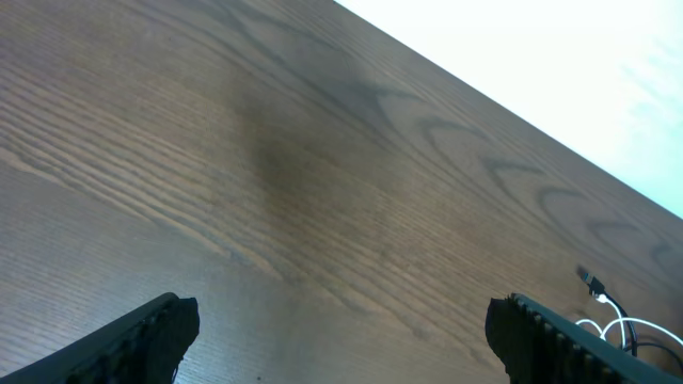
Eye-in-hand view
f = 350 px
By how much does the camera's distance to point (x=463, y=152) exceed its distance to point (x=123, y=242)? Around 0.152 metres, I think.
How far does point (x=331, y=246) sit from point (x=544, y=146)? It's about 0.375 metres.
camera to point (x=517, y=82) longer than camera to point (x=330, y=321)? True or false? true
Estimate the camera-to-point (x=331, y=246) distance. The depth is 0.384 metres.
